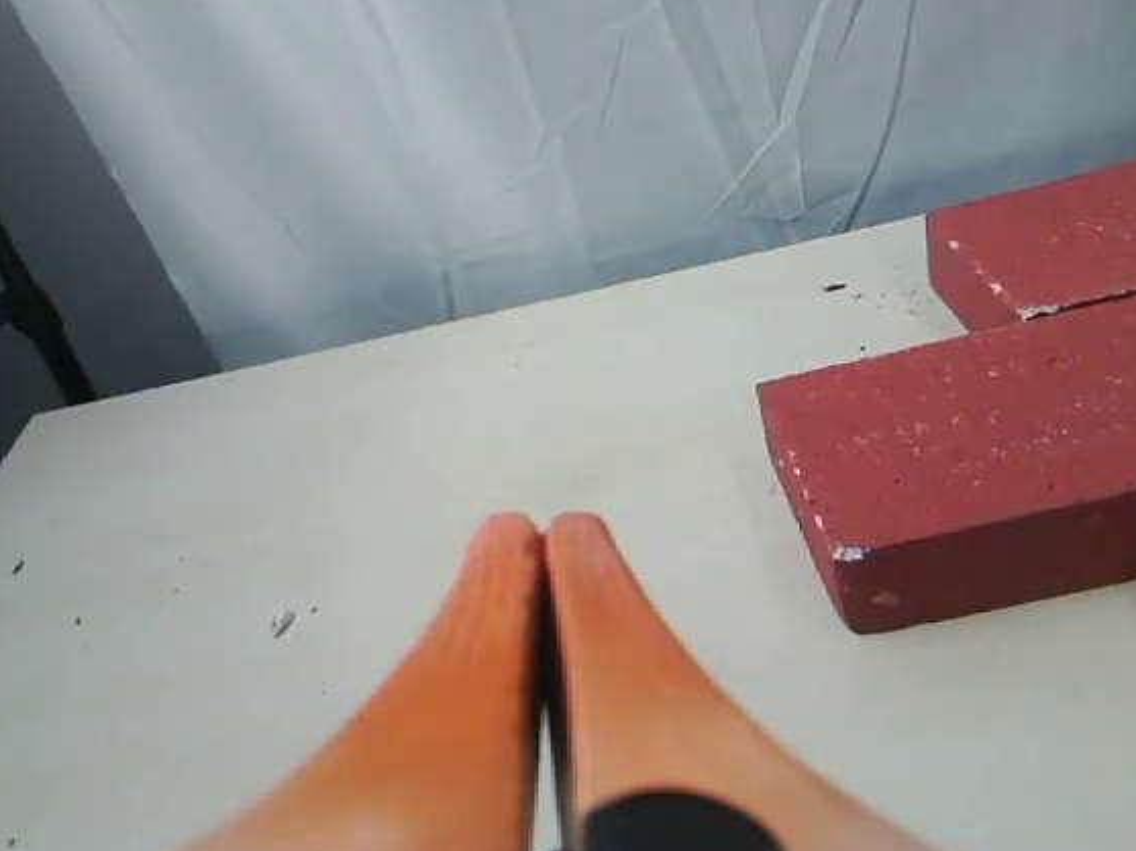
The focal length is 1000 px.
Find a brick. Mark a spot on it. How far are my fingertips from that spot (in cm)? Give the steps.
Where the fingertips would meet: at (545, 593), depth ≈ 12.0 cm
Brick: at (990, 468), depth ≈ 40.5 cm
Forward = object depth - fingertip depth = 40.5 - 12.0 = 28.5 cm
Right of the fingertips ≈ 18.2 cm
Down from the fingertips ≈ 2.5 cm
Distance = sqrt(forward^2 + right^2 + down^2) = sqrt(28.5^2 + 18.2^2 + 2.5^2) = 33.9 cm
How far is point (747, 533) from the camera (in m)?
0.48
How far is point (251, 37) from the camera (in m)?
0.66
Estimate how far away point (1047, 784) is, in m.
0.35
